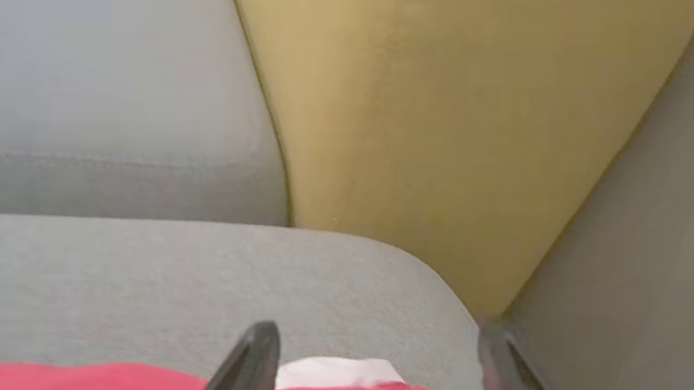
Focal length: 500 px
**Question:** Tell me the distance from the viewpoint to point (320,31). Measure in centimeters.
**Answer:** Approx. 48.1 cm

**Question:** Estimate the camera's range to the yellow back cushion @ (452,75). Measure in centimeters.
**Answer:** Approx. 40.5 cm

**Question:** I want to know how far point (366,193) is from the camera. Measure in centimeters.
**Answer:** Approx. 46.3 cm

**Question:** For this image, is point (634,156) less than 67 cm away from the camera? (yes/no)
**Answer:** Yes

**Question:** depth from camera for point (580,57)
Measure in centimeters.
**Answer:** Approx. 42.4 cm

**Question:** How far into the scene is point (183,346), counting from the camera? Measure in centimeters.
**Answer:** Approx. 25.5 cm

